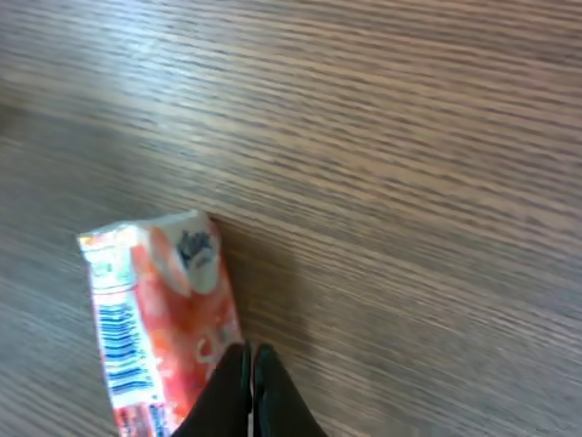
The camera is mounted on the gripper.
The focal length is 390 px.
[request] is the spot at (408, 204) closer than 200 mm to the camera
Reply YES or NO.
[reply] YES
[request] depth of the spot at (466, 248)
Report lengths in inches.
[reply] 5.2 in
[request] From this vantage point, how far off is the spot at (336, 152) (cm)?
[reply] 13.5 cm
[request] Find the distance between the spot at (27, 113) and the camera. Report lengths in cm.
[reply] 15.7 cm
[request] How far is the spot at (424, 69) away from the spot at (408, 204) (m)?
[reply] 0.043 m
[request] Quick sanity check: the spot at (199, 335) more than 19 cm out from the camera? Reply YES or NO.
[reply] NO
